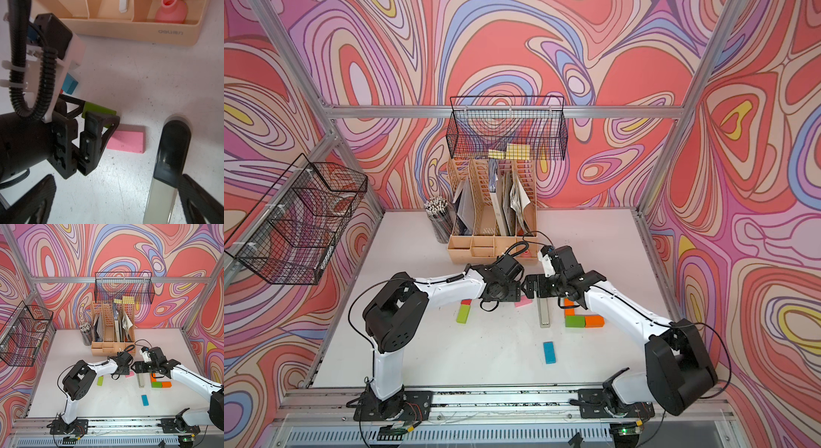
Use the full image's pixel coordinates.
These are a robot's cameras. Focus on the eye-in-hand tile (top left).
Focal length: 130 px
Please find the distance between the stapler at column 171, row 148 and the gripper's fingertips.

67 mm away.

